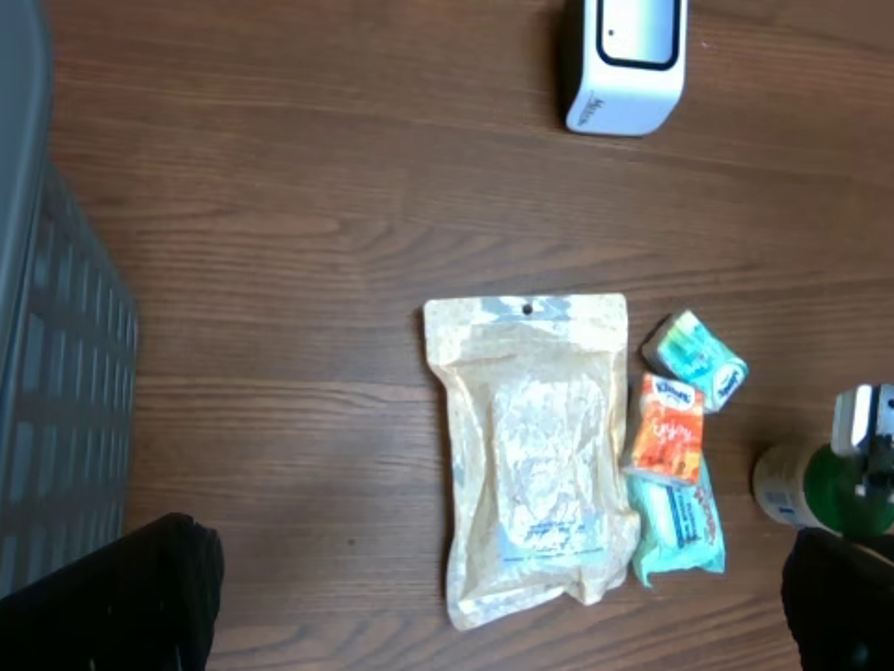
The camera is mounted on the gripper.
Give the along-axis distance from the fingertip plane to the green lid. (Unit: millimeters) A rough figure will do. 248mm or so.
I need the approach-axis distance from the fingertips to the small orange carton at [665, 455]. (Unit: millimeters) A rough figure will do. 284mm from the fingertips.
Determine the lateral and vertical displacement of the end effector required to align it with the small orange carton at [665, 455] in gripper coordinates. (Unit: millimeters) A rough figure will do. You'd move 122mm to the right and 196mm down.
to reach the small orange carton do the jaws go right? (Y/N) Y
